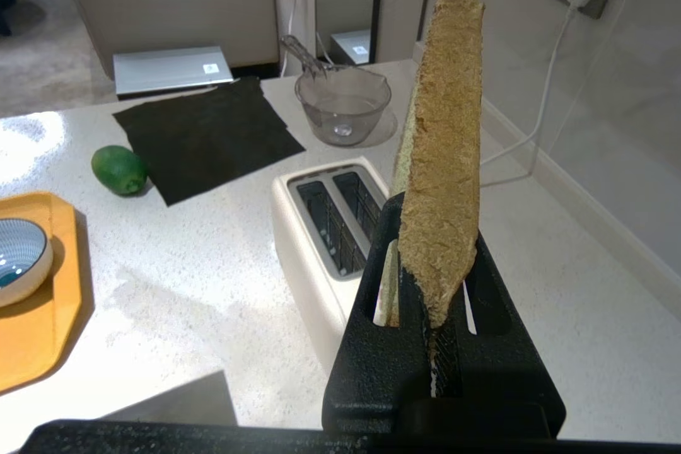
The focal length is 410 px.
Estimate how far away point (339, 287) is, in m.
0.363
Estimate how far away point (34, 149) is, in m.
0.660
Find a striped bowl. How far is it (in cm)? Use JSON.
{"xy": [14, 241], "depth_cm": 49.9}
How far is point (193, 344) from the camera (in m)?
0.481
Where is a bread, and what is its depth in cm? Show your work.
Pixel: (440, 203)
Opposite edges: (410, 161), (479, 165)
Apparent span = √((479 - 410)² + (165 - 161)²) = 69 px
Real span ≈ 1.6 cm
Distance from the camera = focal length × real span / apparent span = 410 × 1.6 / 69 = 9.5 cm
